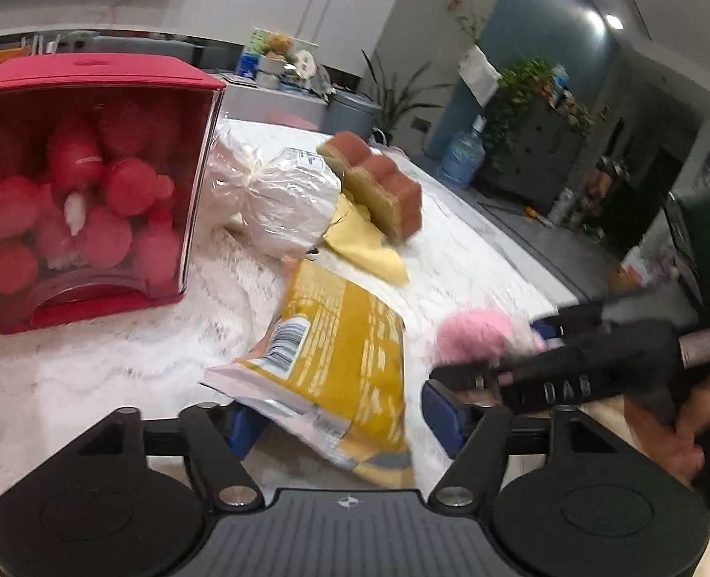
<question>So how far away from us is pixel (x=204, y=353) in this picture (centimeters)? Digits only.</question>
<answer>15.8</answer>
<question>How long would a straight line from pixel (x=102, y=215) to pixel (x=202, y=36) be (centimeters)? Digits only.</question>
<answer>182.9</answer>
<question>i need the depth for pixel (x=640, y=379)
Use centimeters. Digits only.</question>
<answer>10.8</answer>
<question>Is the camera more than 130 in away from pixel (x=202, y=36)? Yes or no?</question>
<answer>no</answer>
